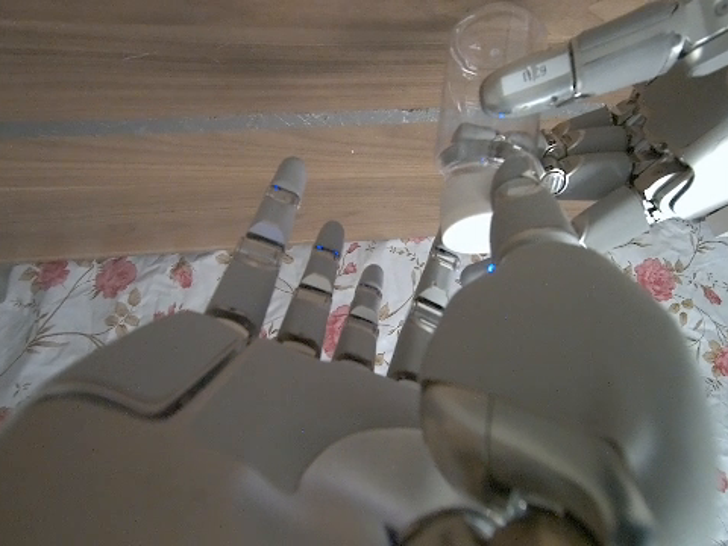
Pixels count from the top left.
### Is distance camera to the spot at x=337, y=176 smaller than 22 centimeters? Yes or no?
no

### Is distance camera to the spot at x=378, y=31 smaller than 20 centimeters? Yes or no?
no

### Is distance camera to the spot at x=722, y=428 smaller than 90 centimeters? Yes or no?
yes

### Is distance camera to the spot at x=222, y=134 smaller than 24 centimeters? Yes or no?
no

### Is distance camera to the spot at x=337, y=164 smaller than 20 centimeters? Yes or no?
no

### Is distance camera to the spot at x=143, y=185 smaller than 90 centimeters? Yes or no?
yes

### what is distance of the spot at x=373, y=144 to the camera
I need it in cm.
38.3 centimeters

